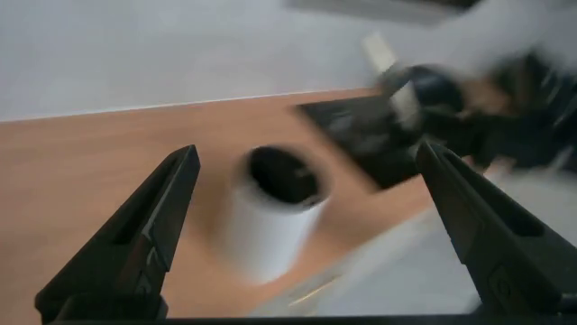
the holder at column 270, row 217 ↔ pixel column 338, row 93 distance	37.9in
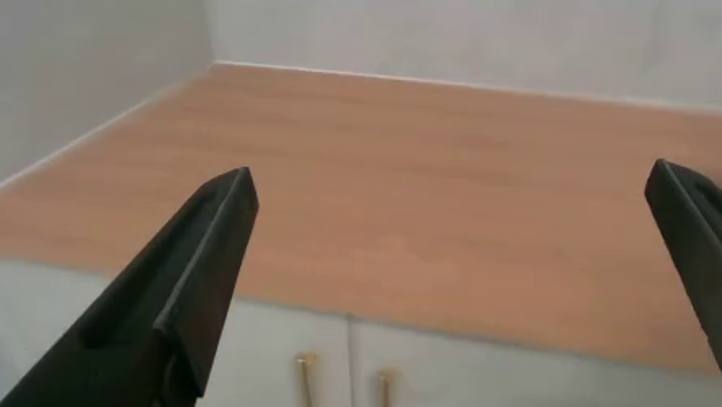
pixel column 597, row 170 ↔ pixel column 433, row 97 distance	13.3in
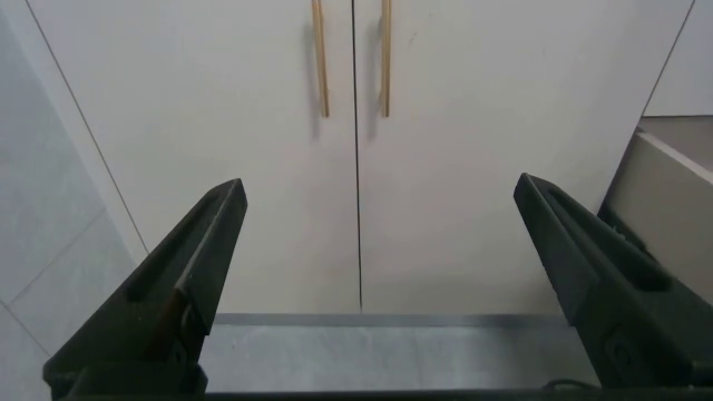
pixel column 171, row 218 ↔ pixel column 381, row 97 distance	17.3in
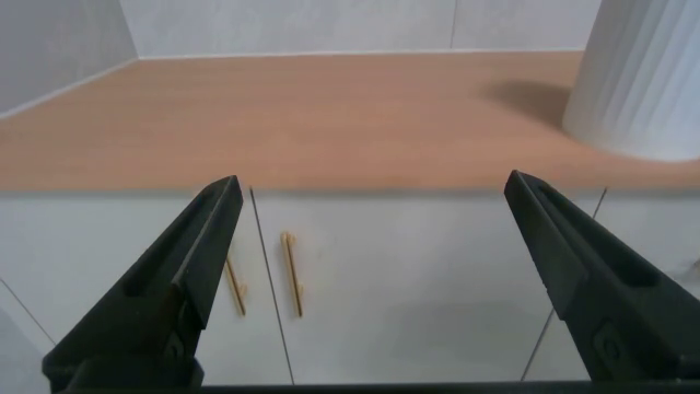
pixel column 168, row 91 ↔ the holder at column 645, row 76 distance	28.0in
